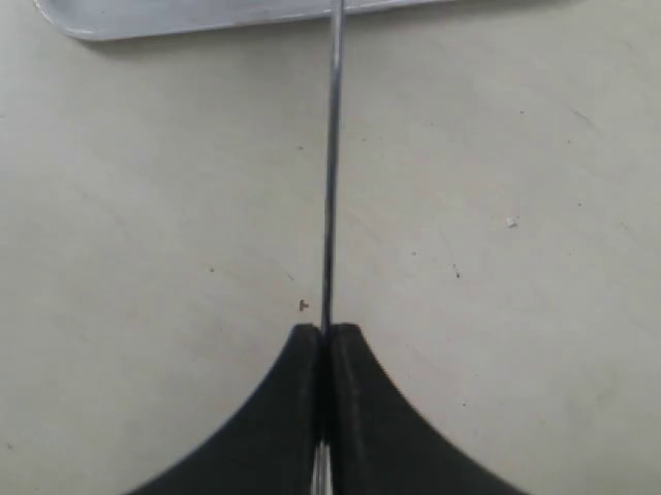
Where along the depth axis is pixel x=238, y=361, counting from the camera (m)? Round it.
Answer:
0.23 metres
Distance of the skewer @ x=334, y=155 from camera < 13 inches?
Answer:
yes
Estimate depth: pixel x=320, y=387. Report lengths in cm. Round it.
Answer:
10 centimetres
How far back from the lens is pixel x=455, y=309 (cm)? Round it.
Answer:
23 centimetres
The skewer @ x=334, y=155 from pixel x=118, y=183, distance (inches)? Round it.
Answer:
4 inches
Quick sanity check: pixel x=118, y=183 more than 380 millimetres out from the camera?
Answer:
no
